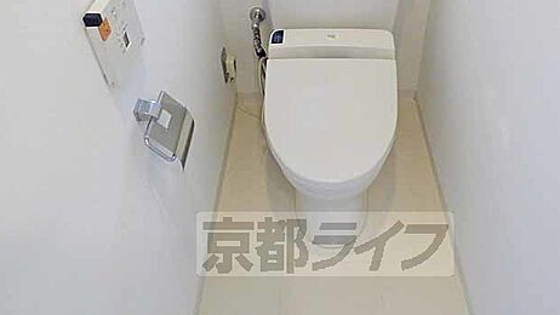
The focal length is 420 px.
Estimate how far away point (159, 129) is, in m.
0.827
